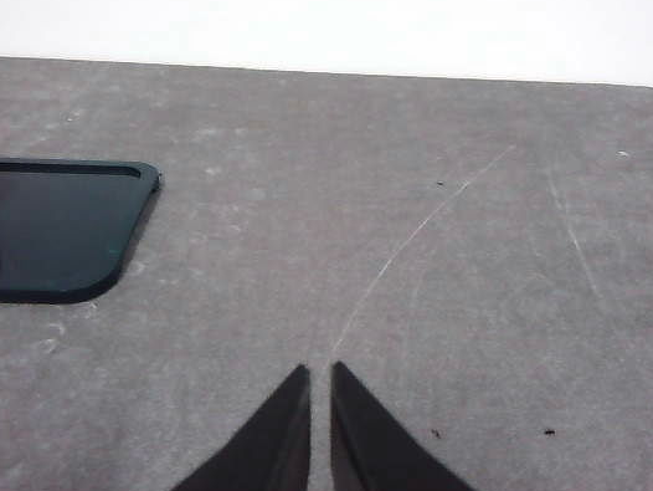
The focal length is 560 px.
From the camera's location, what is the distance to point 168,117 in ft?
1.75

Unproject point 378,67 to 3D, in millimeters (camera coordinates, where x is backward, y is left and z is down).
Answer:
(-681, -62, -215)

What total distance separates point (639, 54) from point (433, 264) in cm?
50.9

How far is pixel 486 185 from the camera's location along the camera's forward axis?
458 millimetres

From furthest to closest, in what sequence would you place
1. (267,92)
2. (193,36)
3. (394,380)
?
(193,36) → (267,92) → (394,380)

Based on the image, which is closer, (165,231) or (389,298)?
(389,298)

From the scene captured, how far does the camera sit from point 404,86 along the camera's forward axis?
0.66 metres

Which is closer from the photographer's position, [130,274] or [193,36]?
[130,274]

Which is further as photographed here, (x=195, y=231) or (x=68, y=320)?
(x=195, y=231)

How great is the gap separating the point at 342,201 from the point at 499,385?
0.19m

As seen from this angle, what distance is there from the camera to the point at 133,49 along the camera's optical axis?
65.7 cm

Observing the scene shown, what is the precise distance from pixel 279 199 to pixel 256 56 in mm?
319

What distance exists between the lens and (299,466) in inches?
3.92

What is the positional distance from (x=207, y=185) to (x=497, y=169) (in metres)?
0.24

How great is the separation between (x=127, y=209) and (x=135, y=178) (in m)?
0.05

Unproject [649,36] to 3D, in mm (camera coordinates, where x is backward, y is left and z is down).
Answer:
(-673, -383, -248)

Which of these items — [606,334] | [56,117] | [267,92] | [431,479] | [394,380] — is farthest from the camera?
[267,92]

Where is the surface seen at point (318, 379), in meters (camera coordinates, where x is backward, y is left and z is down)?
(-0.273, 0.004, 0.065)

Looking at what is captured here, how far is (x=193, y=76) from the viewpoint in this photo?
2.084ft

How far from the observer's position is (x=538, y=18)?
0.66 metres

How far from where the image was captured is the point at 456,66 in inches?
26.91

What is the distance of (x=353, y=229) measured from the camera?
390 millimetres

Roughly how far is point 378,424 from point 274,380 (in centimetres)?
18.4
